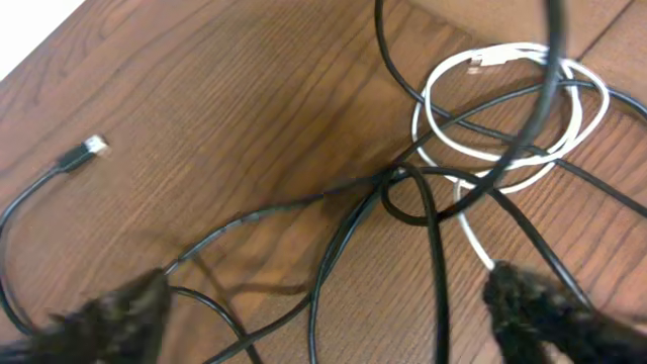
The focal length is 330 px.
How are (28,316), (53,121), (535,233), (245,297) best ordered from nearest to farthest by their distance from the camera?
1. (535,233)
2. (245,297)
3. (28,316)
4. (53,121)

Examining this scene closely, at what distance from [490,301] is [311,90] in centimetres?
20.7

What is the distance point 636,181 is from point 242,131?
26.8 centimetres

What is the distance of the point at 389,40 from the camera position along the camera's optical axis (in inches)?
10.34

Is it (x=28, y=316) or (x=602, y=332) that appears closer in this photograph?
(x=602, y=332)

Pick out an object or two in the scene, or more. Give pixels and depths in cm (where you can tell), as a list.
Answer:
- black plug [86, 152]: 28.0 cm
- white plug [484, 63]: 24.1 cm
- coiled white cable [596, 96]

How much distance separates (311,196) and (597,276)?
180mm

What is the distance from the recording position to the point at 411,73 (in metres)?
0.251

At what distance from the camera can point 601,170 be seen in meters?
0.206

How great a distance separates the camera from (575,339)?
6.4 centimetres

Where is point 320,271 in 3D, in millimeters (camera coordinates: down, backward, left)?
(60, -216, 0)

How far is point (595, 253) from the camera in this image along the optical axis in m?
0.193

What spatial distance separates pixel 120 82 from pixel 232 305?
23.1cm

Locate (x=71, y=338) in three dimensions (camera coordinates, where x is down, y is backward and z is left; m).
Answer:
(0.030, -0.061, 0.047)

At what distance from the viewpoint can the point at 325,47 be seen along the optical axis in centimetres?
27.3

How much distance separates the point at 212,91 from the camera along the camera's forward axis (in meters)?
0.280

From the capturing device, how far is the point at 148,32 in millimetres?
316
